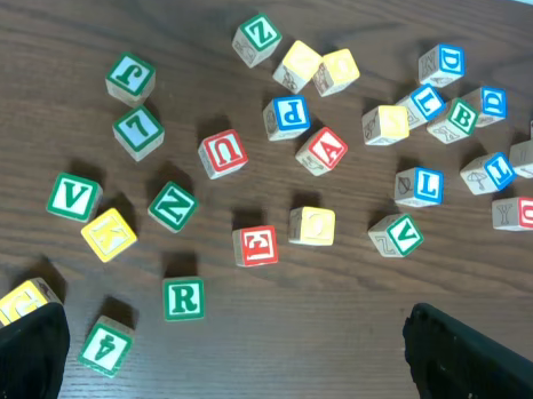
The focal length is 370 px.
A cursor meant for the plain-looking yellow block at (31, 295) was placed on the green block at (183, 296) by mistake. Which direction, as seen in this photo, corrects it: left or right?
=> left
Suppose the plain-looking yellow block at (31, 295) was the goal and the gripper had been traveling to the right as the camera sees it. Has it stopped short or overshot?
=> overshot
